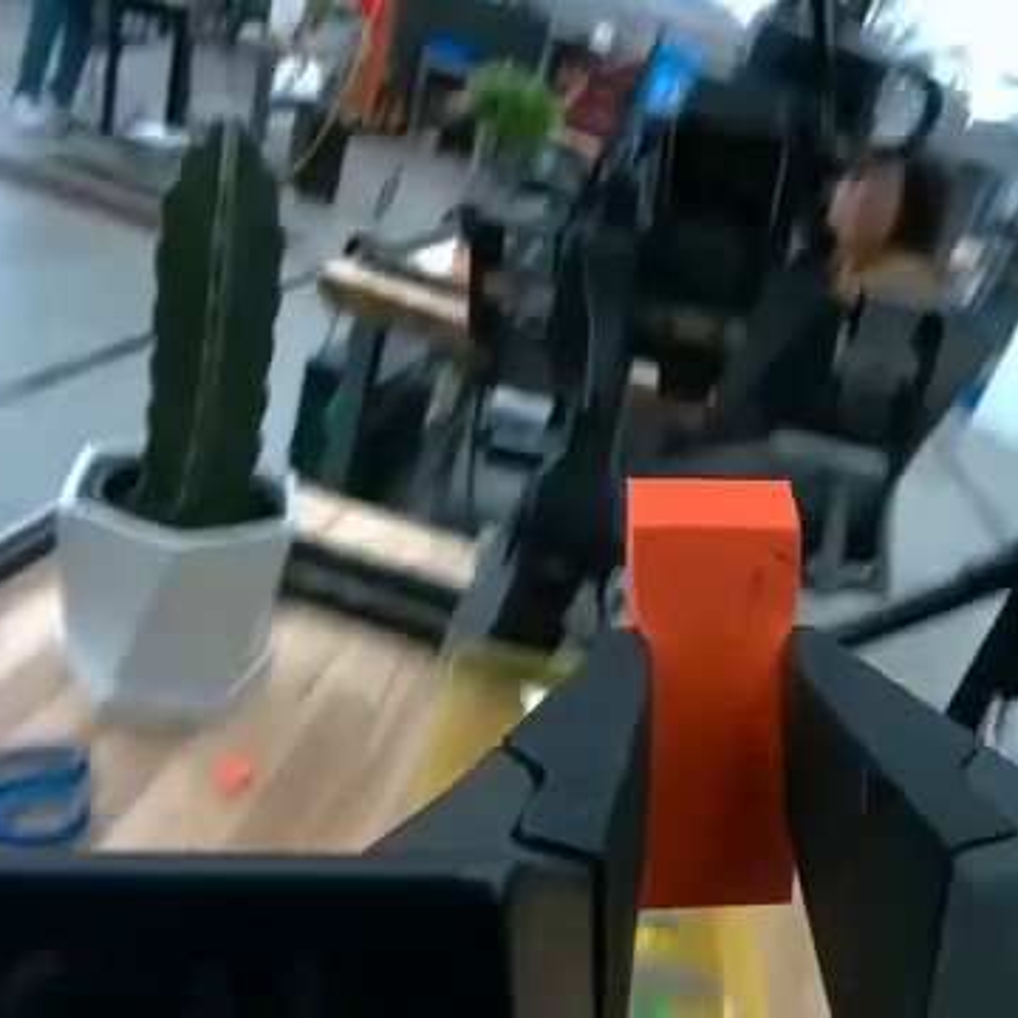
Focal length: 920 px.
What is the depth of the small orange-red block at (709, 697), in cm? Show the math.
Real size ≈ 4.9 cm
Edge pixels: (705, 907), (715, 480)
Apparent size = sqrt((715 - 705)^2 + (907 - 480)^2) = 427 px
Distance = focal length * real size / apparent size = 920 * 4.9 / 427 = 10.6 cm
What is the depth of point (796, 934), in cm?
59.6
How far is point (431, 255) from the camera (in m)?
2.094
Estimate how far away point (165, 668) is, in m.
0.568
